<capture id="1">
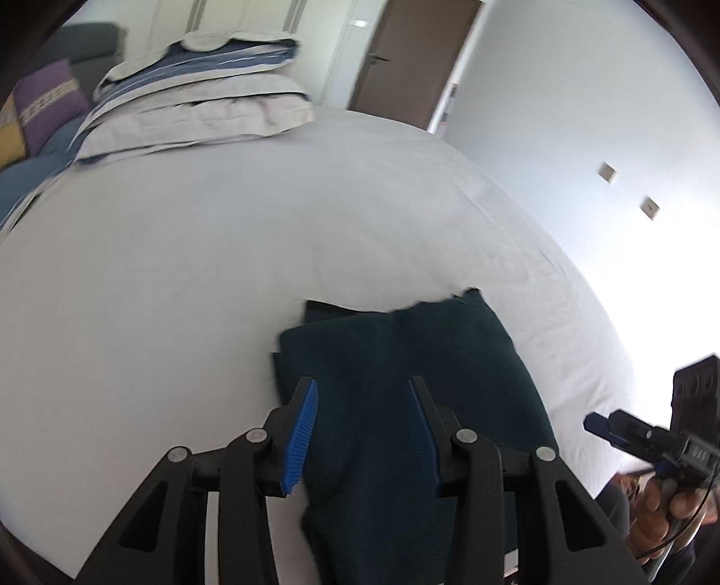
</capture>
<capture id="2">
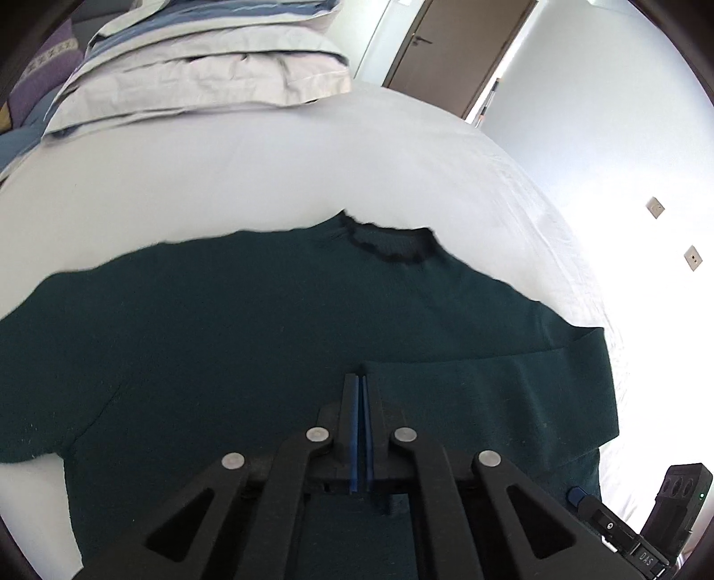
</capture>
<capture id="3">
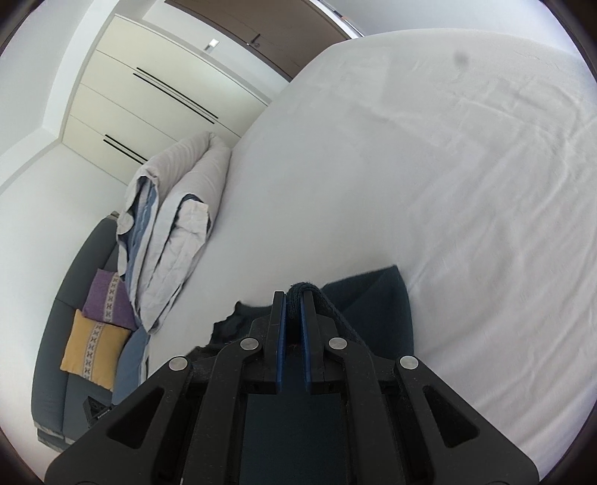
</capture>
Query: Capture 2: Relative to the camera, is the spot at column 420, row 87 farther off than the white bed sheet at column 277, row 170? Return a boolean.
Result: True
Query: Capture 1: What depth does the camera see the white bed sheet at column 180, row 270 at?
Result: 27.2 centimetres.
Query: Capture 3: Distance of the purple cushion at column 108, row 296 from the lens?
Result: Roughly 110.0 centimetres.
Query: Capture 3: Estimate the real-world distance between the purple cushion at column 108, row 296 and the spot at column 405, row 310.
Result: Roughly 161.6 centimetres.
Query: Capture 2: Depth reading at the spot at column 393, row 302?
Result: Depth: 21.7 centimetres.
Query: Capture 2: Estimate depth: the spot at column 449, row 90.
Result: 188.6 centimetres.
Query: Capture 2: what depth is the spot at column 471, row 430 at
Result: Around 17.3 centimetres.
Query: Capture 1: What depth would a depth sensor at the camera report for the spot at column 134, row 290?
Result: Looks like 23.5 centimetres.
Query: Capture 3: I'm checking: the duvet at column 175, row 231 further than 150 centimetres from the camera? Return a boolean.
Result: False
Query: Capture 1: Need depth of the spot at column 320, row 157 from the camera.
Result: That's 58.2 centimetres.
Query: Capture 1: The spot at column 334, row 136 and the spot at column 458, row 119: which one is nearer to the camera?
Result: Going with the spot at column 334, row 136.
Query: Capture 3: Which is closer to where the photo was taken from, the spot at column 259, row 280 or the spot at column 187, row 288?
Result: The spot at column 259, row 280 is nearer the lens.
